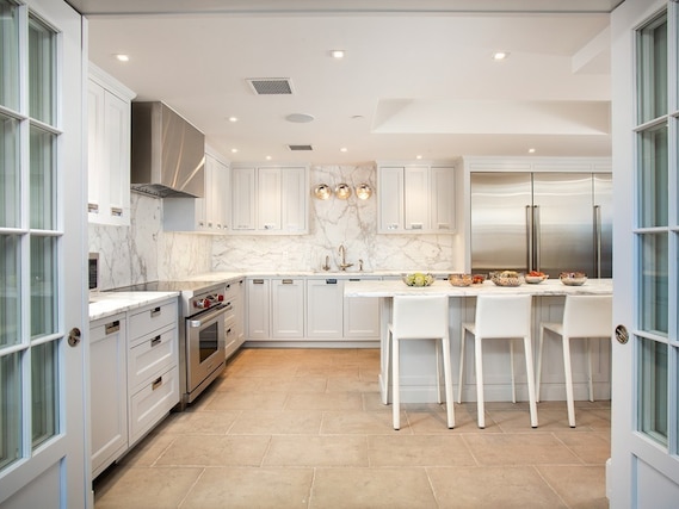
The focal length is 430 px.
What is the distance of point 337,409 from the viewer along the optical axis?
327 centimetres

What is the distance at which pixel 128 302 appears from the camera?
2572 mm

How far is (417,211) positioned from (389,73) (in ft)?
9.30

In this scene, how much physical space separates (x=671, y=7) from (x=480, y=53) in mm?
1388

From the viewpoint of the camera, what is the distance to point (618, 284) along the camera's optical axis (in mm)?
1525

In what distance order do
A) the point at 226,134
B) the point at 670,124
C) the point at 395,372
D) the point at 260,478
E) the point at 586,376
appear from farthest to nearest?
the point at 226,134
the point at 586,376
the point at 395,372
the point at 260,478
the point at 670,124

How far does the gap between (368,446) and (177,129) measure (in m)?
2.85

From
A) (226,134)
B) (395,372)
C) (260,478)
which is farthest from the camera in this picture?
(226,134)

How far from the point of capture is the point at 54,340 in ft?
4.91

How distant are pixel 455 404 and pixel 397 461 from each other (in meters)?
1.03

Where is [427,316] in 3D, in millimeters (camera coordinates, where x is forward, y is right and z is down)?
(2924, 599, 419)

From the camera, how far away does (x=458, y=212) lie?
5.38 meters

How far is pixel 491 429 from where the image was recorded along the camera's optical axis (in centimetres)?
287

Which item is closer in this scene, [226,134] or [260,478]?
[260,478]

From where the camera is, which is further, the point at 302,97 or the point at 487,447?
the point at 302,97

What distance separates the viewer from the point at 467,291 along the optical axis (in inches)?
120

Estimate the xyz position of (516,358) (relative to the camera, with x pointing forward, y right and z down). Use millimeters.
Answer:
(3359, 1380, 810)

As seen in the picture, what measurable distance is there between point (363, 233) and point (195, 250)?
2.18 metres

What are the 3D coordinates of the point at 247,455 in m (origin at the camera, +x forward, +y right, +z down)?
(2.55, -0.54, 1.18)

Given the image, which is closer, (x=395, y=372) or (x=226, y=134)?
(x=395, y=372)

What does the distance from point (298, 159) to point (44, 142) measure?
408cm

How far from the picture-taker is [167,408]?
3.04 meters

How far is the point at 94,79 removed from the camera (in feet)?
8.92
